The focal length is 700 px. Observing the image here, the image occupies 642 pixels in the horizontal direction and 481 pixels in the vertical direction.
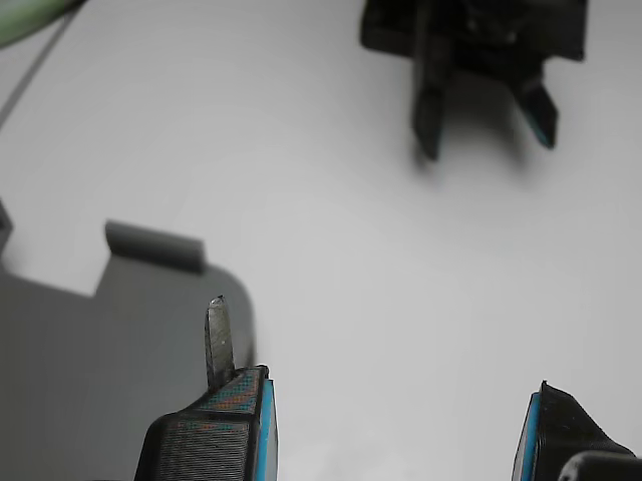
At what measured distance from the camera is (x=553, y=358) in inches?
15.23

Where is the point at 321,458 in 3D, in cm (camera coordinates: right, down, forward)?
(-0.6, 10.6, 34.9)

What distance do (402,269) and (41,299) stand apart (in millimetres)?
211

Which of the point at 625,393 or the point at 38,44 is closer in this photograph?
the point at 625,393

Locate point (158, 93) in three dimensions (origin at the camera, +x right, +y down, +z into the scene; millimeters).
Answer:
(-127, -119, 481)

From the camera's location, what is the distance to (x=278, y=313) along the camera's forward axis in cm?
39.2

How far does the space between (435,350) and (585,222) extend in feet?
0.48

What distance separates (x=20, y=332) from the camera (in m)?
0.33

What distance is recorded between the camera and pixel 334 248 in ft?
1.37

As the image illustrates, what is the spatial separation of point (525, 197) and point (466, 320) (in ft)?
0.34

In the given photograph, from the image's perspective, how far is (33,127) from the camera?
0.46m

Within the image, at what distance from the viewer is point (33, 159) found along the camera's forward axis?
1.452 feet

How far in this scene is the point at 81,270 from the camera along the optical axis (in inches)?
15.64

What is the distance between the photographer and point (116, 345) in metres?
0.33

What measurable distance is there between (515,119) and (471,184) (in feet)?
0.25

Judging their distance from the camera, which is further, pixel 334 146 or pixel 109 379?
pixel 334 146

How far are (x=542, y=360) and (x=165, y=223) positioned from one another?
0.24 metres

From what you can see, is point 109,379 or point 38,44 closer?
point 109,379

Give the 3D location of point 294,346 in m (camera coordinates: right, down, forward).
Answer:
(-0.021, 0.050, 0.382)

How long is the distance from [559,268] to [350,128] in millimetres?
169

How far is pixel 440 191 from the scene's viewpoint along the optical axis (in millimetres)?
444
